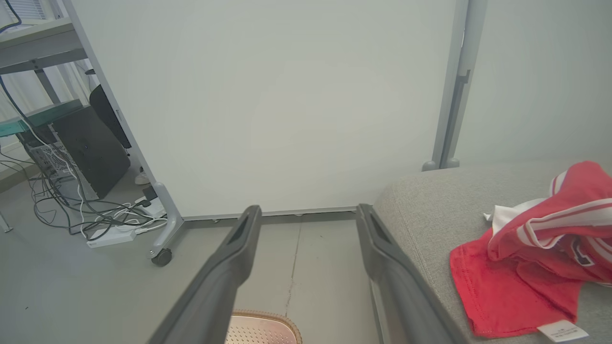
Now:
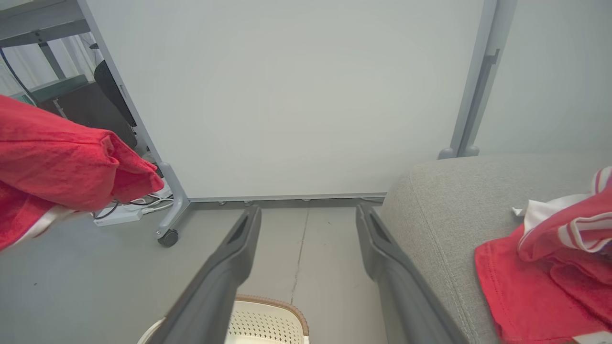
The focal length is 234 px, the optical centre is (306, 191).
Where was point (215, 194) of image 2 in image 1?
[209, 212]
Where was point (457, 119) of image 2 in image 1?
[437, 134]
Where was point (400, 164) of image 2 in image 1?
[387, 177]
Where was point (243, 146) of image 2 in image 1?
[235, 164]
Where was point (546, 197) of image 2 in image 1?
[514, 203]
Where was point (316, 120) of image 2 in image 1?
[305, 138]
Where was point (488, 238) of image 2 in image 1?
[462, 242]
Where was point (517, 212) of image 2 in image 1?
[487, 217]
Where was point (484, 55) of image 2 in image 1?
[456, 75]
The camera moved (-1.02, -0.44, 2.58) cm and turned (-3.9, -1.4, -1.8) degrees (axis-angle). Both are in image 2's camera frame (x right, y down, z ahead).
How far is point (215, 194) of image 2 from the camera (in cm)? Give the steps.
Same point in image 1: (209, 212)
Lens distortion: small
With the camera's turn undone = (209, 212) rotated by (3.9, 1.4, 1.8) degrees = (216, 193)
Parallax in x = 216 - 215 = 1 px, too small to triangulate
Depth ~ 90.5 cm
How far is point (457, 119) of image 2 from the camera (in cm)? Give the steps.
Same point in image 1: (437, 134)
Lens distortion: small
With the camera's turn undone = (437, 134) rotated by (3.9, 1.4, 1.8) degrees = (449, 120)
Parallax in x = 449 - 457 = -8 px, too small to triangulate
Depth ~ 66.5 cm
